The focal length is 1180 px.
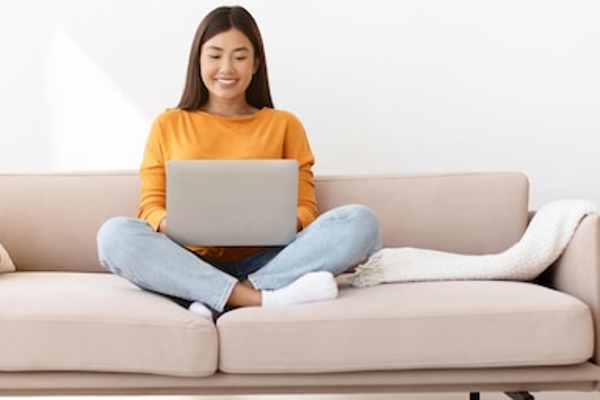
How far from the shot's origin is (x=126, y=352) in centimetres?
276

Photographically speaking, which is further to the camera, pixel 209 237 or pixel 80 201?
pixel 80 201

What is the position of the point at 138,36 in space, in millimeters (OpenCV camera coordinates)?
(-545, -551, 3972)

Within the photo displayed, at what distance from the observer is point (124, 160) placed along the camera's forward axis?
3.98 m

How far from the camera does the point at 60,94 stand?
3.96 metres

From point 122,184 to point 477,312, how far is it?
3.96 feet

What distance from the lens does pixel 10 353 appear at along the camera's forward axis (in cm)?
274

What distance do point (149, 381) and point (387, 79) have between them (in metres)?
1.63

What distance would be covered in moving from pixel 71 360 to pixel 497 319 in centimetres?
101

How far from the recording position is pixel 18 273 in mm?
3340

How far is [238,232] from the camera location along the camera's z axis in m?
2.92

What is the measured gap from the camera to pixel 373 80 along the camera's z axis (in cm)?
402

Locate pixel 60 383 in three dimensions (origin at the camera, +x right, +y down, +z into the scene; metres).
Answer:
(-0.57, 0.43, 2.77)

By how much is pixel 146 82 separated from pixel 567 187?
147 centimetres

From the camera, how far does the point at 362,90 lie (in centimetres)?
402

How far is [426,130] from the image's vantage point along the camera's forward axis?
4.03 metres

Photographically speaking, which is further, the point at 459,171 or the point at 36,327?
the point at 459,171

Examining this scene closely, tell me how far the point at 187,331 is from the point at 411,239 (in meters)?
0.95

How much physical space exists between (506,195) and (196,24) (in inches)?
47.9

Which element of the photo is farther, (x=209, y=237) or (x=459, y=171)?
(x=459, y=171)

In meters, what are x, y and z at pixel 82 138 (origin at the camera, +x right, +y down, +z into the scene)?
(-0.74, -0.21, 3.97)
